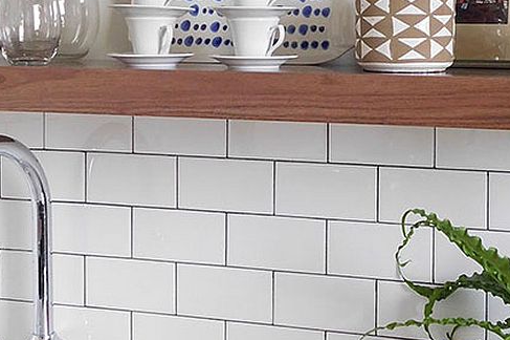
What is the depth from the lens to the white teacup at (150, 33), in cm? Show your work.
Edge pixels: (125, 23), (175, 23)
True span parallel to the image plane ≈ 6.9 cm
Span in the image = 175 − 125 = 50 px
Focal length ≈ 1130 px
Distance from the camera = focal length × true span / span in the image = 1130 × 6.9 / 50 = 155.9 cm
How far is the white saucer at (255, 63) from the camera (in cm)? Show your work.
Edge pixels: (215, 62), (295, 61)
True span parallel to the image plane ≈ 10.6 cm
Span in the image = √((295 − 215)² + (62 − 61)²) = 80 px
Distance from the camera = focal length × true span / span in the image = 1130 × 10.6 / 80 = 149.7 cm
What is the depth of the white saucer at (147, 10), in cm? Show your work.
Edge pixels: (112, 9), (193, 11)
True span parallel to the image plane ≈ 11.1 cm
Span in the image = √((193 − 112)² + (11 − 9)²) = 81 px
Distance from the camera = focal length × true span / span in the image = 1130 × 11.1 / 81 = 154.9 cm
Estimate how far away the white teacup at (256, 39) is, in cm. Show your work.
Edge pixels: (230, 35), (285, 35)
True span parallel to the image plane ≈ 7.3 cm
Span in the image = 285 − 230 = 55 px
Distance from the camera = focal length × true span / span in the image = 1130 × 7.3 / 55 = 150.0 cm
